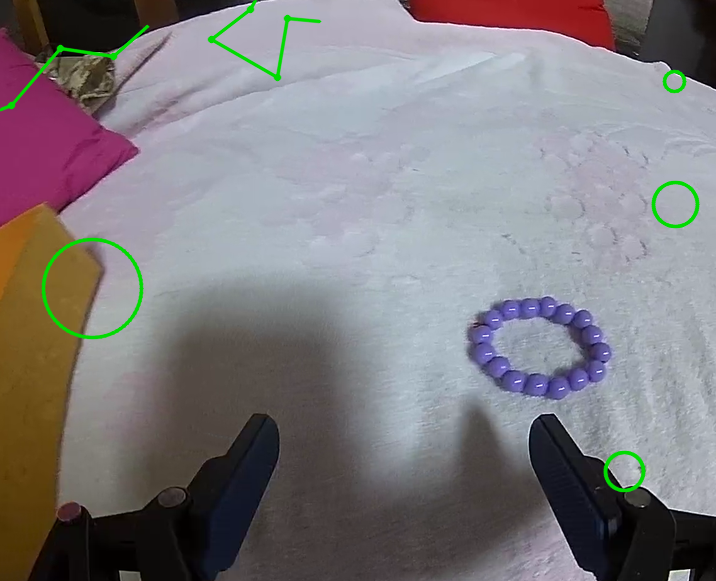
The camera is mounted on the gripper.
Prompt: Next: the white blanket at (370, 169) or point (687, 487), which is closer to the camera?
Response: It's point (687, 487).

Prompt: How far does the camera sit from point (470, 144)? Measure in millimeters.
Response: About 245 mm.

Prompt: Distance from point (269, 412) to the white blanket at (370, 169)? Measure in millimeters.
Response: Around 160 mm, point to point.

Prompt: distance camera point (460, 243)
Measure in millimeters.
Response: It's roughly 189 mm from the lens.

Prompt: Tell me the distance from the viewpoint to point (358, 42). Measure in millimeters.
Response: 394 mm, roughly.

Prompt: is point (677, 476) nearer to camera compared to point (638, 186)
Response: Yes.

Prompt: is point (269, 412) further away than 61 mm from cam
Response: Yes.

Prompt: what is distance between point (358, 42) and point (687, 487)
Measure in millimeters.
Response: I'd say 497 mm.

